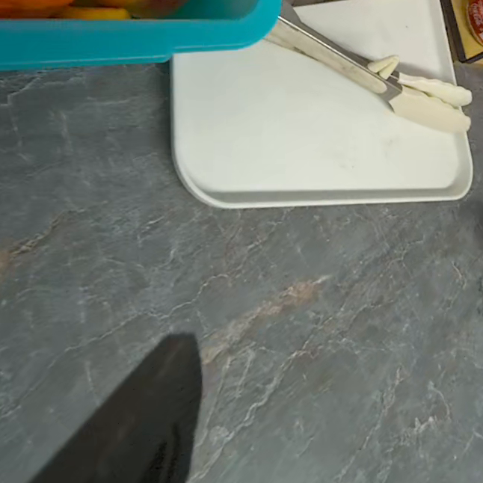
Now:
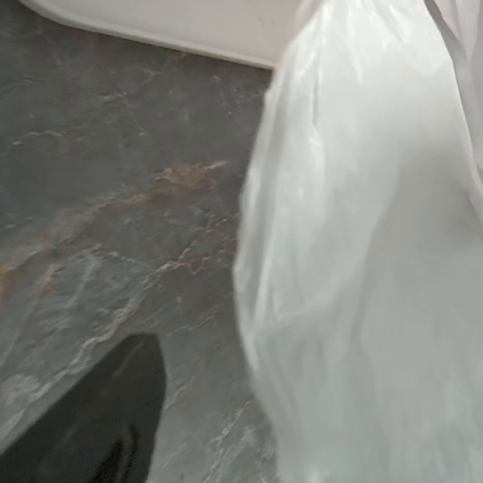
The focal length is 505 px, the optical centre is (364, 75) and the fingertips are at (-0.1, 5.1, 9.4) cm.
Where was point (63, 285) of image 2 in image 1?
[236, 370]
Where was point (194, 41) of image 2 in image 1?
[301, 197]
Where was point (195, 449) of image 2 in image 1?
[323, 482]
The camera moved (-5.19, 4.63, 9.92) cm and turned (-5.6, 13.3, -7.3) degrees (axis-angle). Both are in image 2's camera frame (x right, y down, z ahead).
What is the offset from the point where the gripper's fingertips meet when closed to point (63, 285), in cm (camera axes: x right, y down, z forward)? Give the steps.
In image 1: (236, 370)
Lens distortion: small, but non-square pixels can throw off triangulation
Depth by eye ≈ 16.8 cm
Right of the camera ≈ -10.1 cm
Down from the camera ≈ 6.6 cm
From the fingertips = (right, down, depth) - fingertips = (-10.1, 6.6, 16.8) - (-0.1, 5.1, 9.4) = (-10.0, 1.5, 7.4) cm
Would the fingertips close on that exact spot? no
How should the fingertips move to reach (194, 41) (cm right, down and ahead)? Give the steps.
In image 1: (301, 197)
Lens distortion: small, but non-square pixels can throw off triangulation
Depth by eye ≈ 22.4 cm
Right of the camera = (x - centre x) · depth / focal length = (194 - 364) · 22.4 / 505 = -7.5 cm
Down from the camera = (y - centre y) · depth / focal length = (41 - 75) · 22.4 / 505 = -1.5 cm
From the fingertips = (right, down, depth) - fingertips = (-7.5, -1.5, 22.4) - (-0.1, 5.1, 9.4) = (-7.4, -6.6, 13.0) cm
Would the fingertips close on that exact spot? no
